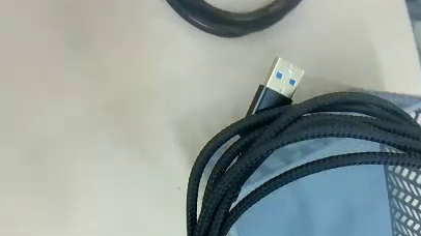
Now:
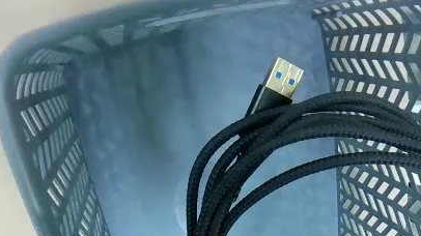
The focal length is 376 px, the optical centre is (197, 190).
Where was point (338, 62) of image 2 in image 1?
hidden
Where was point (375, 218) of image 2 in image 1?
[419, 223]
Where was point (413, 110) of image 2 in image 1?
out of view
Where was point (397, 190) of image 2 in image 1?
out of view
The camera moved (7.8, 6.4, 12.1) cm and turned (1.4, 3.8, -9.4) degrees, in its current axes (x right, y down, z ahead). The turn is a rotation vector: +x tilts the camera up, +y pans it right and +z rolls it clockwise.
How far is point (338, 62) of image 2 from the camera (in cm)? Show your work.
Same point in image 1: hidden, so can't triangulate
Depth ≈ 26.0 cm
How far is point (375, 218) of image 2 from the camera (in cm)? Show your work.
Same point in image 1: (419, 223)
Lens distortion: too large to triangulate
Depth ≈ 27.0 cm
